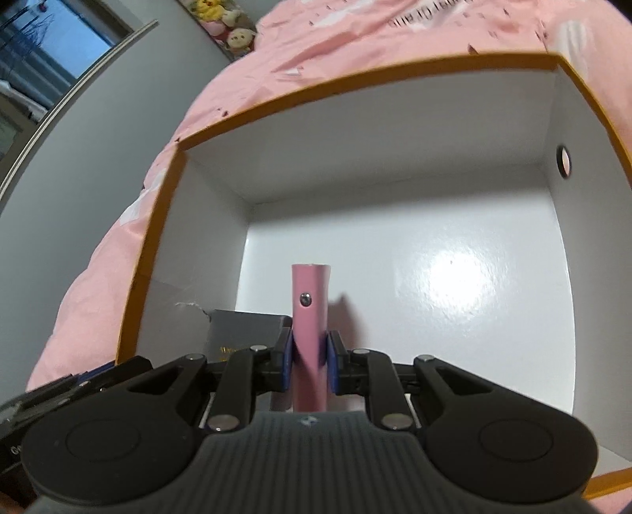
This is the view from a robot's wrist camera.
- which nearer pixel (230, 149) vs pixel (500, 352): Pixel (500, 352)
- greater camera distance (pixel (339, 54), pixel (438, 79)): Pixel (339, 54)
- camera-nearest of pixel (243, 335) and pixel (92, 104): Pixel (243, 335)
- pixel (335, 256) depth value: 24.9 centimetres
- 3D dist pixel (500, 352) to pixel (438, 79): 18.0 centimetres
